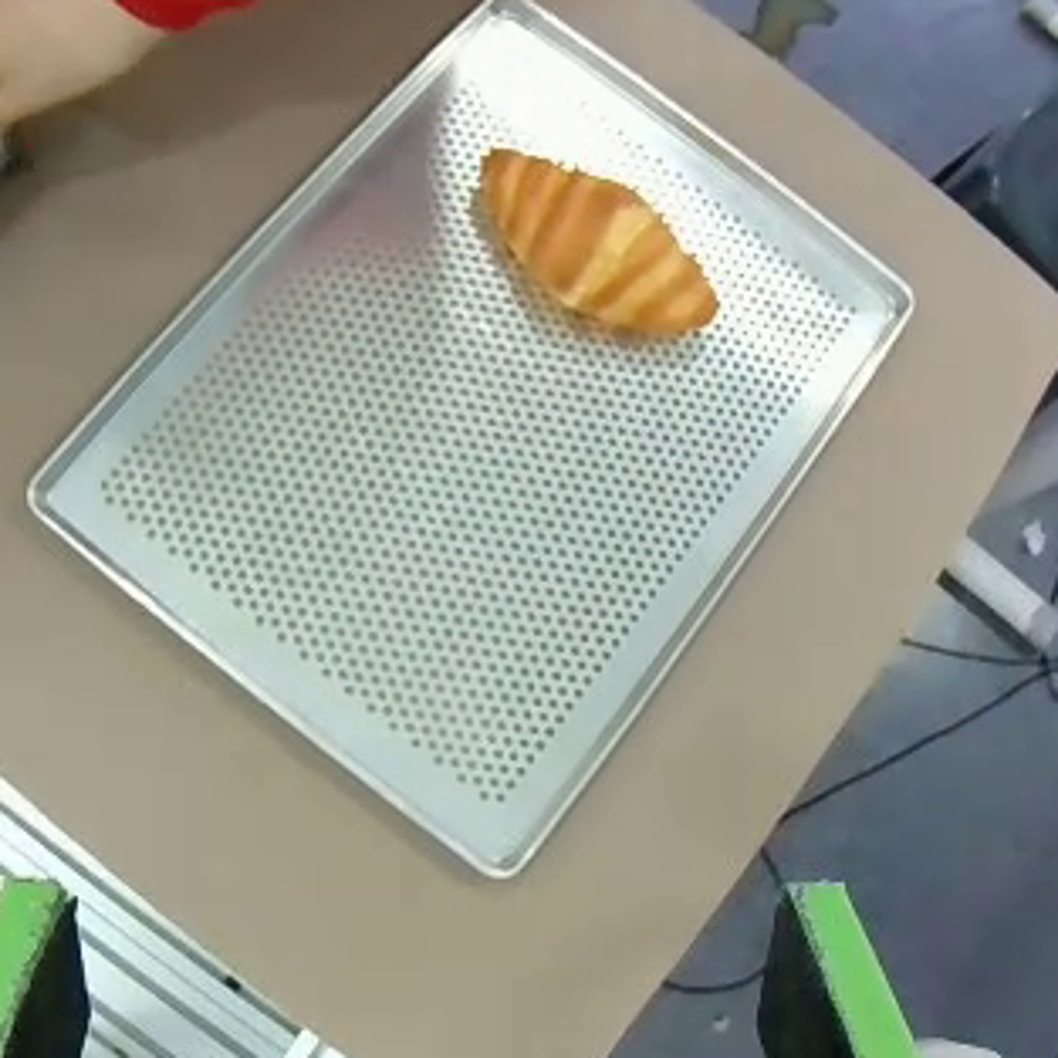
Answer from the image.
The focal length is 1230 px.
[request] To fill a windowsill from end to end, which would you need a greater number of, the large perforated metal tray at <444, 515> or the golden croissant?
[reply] the golden croissant
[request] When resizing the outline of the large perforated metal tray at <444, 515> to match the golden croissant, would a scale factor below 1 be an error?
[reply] no
